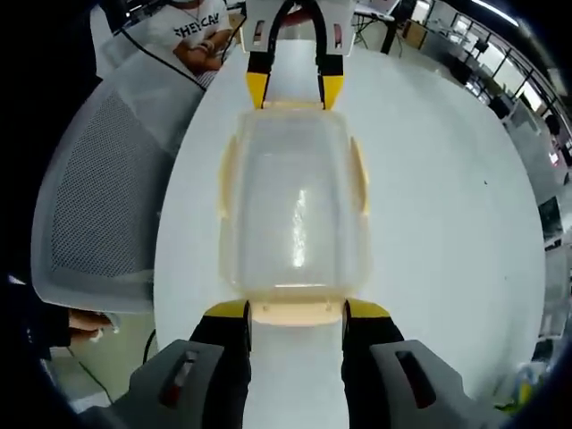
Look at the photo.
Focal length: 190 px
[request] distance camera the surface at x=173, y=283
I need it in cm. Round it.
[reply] 18 cm.
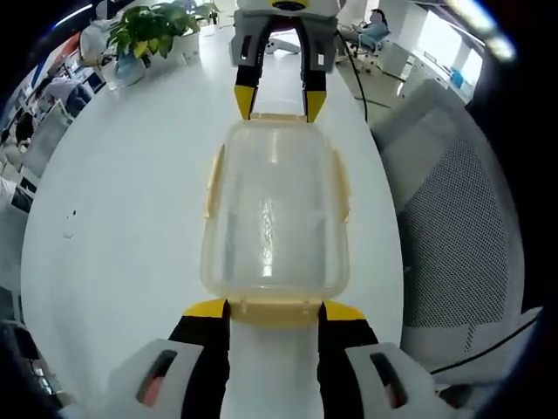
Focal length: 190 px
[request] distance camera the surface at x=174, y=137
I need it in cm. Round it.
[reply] 27 cm.
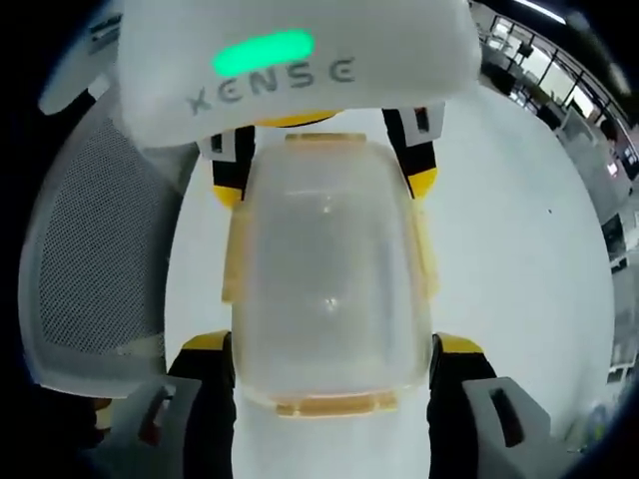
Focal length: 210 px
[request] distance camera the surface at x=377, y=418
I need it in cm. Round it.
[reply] 13 cm.
